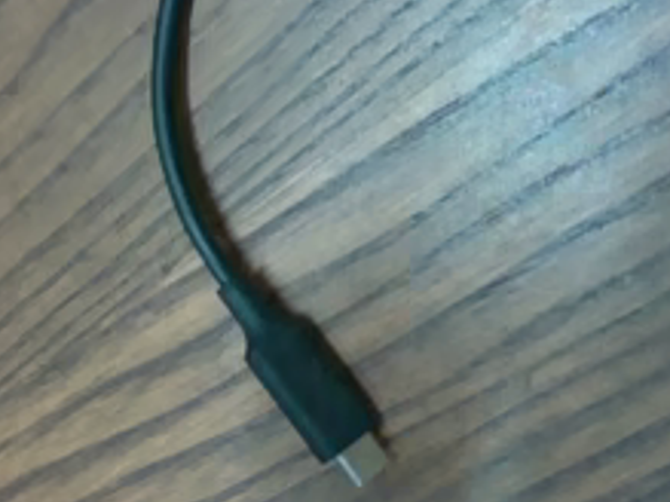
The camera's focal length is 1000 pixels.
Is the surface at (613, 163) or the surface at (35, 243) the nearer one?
surface at (613, 163)
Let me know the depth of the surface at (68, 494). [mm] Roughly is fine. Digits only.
191
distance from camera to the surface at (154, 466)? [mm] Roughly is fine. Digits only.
184
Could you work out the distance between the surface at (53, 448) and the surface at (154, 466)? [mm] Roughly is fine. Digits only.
22
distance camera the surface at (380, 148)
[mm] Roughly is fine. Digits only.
164
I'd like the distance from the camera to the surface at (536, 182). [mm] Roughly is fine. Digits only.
157
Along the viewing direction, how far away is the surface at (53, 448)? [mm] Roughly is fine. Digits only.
191
